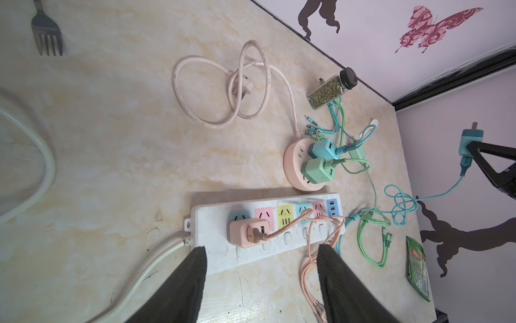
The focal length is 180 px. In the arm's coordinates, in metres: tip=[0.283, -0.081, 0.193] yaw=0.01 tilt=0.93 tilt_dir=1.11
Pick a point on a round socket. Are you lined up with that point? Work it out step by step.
Round socket: pixel (293, 173)
Spot straight below the gripper: (191, 236)
Offset right in the picture: about 0.172 m
Offset up in the picture: about 0.095 m
Picture right, in the arm's axes = (cos(yaw), sin(yaw)) = (cos(0.01), sin(0.01)) = (1.000, 0.010)
Picture up, in the arm's axes = (-sin(yaw), cos(yaw)) = (-0.010, 1.000)
Move = offset right * picture right + offset up * picture up = 0.172 * (1.000, 0.010) + 0.095 * (-0.010, 1.000) = (0.171, 0.097) m
Target = tip + move = (0.283, -0.081) + (0.171, 0.097) = (0.454, 0.016) m
Length of the move = sqrt(0.171^2 + 0.097^2) = 0.197 m
Lined up (within 0.02 m)? 0.197 >= 0.02, so no
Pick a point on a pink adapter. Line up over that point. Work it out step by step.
Pink adapter: pixel (247, 232)
Spot straight below the gripper: (191, 236)
Offset right in the picture: about 0.049 m
Offset up in the picture: about 0.006 m
Picture right, in the arm's axes = (cos(yaw), sin(yaw)) = (cos(0.01), sin(0.01)) = (1.000, 0.010)
Picture up, in the arm's axes = (-sin(yaw), cos(yaw)) = (-0.010, 1.000)
Move = offset right * picture right + offset up * picture up = 0.049 * (1.000, 0.010) + 0.006 * (-0.010, 1.000) = (0.049, 0.006) m
Target = tip + move = (0.283, -0.081) + (0.049, 0.006) = (0.332, -0.075) m
Length of the move = sqrt(0.049^2 + 0.006^2) = 0.049 m
Lined up before moving (within 0.02 m)? 0.049 >= 0.02, so no
